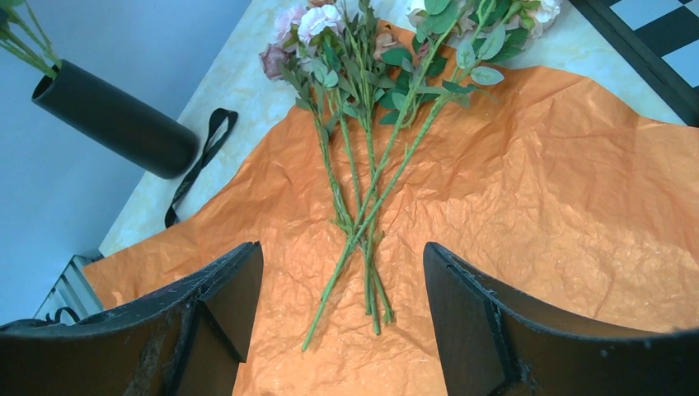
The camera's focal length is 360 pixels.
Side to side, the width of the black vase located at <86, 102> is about 8.4 centimeters.
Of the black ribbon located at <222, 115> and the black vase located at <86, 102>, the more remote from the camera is the black ribbon.
